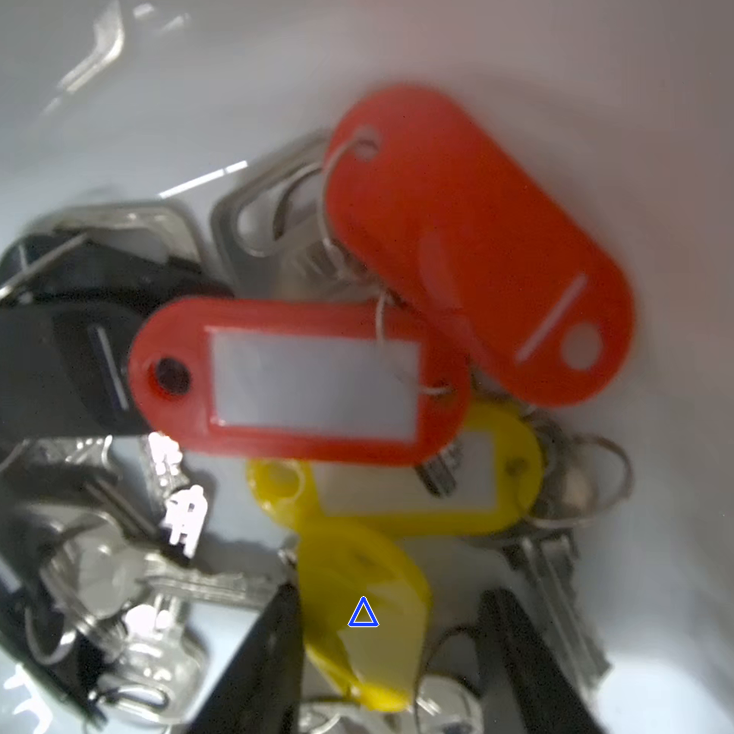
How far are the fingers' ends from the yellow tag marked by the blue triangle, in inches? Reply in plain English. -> The gap is 0.5 in.
